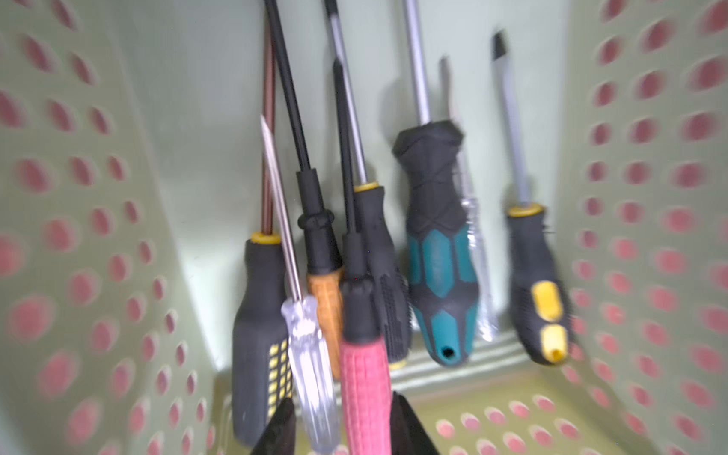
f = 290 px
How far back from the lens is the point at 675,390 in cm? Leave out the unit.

11.6

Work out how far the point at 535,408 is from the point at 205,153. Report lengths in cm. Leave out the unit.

21.5

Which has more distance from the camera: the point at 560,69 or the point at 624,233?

point at 560,69

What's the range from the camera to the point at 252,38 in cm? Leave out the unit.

12.1

